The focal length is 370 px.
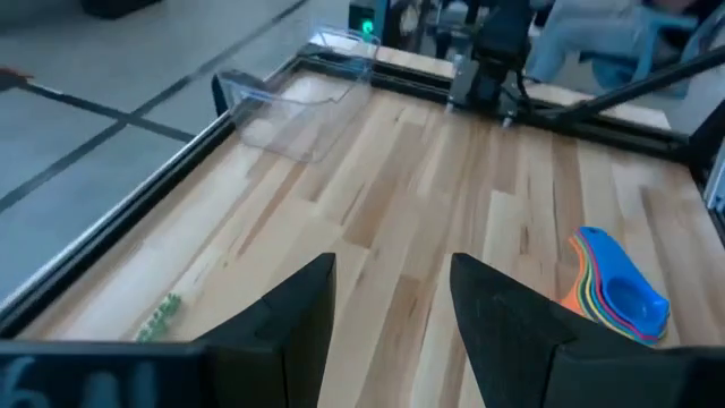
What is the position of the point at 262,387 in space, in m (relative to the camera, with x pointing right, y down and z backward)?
(-0.014, 0.024, -0.049)

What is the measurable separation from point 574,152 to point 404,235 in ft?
1.222

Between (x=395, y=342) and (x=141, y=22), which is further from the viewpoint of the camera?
(x=141, y=22)

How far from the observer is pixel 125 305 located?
0.370m

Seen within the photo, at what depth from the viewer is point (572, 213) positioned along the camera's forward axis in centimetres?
52.1

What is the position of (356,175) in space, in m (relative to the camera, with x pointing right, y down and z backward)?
(-0.013, -0.047, -0.538)

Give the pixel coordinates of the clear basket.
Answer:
[292, 104]

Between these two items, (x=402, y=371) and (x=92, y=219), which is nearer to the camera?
(x=402, y=371)

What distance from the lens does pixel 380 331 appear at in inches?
14.80

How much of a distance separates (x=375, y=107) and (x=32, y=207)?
5.320 feet

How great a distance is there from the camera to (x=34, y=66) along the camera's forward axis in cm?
219.0

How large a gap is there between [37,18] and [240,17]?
1389mm

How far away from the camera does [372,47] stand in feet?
2.612

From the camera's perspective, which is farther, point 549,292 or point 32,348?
point 549,292

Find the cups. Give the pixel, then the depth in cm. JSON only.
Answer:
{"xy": [617, 296], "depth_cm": 34.8}

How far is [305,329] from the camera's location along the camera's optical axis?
0.228 feet

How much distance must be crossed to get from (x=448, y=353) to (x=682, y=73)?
55.7cm

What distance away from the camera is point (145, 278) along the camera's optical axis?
1.288 feet

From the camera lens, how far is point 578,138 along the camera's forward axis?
65.8 centimetres
